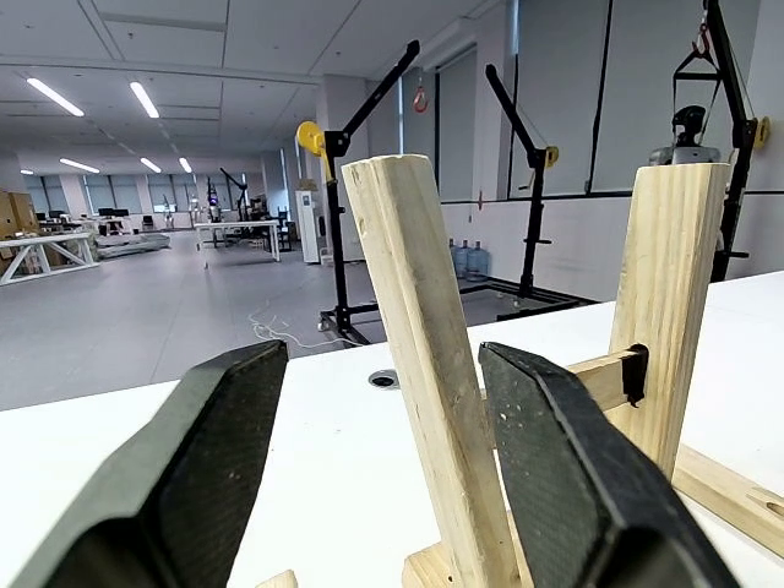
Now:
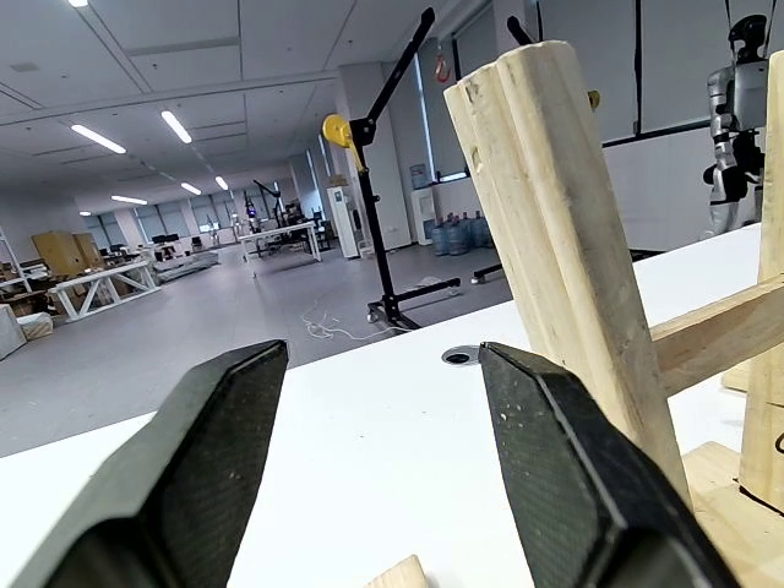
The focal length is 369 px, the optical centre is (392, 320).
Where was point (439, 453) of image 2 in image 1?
[340, 473]
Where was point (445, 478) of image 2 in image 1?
[339, 497]
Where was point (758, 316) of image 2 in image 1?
[589, 384]
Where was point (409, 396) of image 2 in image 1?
[327, 414]
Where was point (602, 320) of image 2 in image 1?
[437, 378]
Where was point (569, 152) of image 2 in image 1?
[418, 242]
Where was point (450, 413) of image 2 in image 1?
[360, 434]
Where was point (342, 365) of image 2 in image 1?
hidden
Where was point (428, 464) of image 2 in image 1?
[327, 483]
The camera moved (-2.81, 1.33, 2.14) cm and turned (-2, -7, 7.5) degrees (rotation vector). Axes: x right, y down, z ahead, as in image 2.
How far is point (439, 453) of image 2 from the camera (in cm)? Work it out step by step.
Match in image 1: (340, 473)
Lens distortion: small
Corrected for the turn = (340, 473) rotated by (2, 7, -7.5) degrees = (405, 460)
Shift in x = 405 − 439 = -34 px
Pixels from centre = 405 − 392 = 13 px
Depth = (focal length × move right − pixels from centre × move ahead) ÷ shift = (369 × (-2.81) − 13 × 2.14) ÷ (-34) = (-1036.89 − 27.82) ÷ (-34) = -1064.71 ÷ (-34) = 31.3 cm
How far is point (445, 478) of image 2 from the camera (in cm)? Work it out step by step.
Match in image 1: (339, 497)
Lens distortion: small
Corrected for the turn = (339, 497) rotated by (2, 7, -7.5) degrees = (407, 483)
Shift in x = 407 − 445 = -38 px
Pixels from centre = 407 − 392 = 15 px
Depth = (focal length × move right − pixels from centre × move ahead) ÷ shift = (369 × (-2.81) − 15 × 2.14) ÷ (-38) = (-1036.89 − 32.1) ÷ (-38) = -1068.99 ÷ (-38) = 28.1 cm
